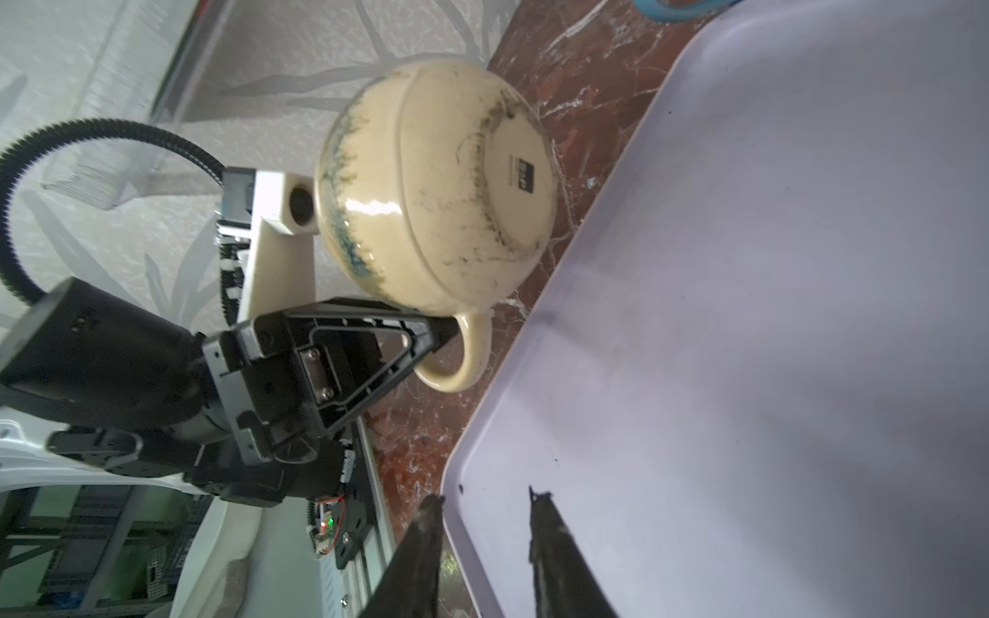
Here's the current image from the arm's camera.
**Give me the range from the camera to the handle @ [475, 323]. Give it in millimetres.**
160 millimetres

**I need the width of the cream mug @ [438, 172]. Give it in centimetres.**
9.3 centimetres

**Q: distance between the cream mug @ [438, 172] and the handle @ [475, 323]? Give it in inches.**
2.6 inches

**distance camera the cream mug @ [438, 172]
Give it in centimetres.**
11.8 centimetres

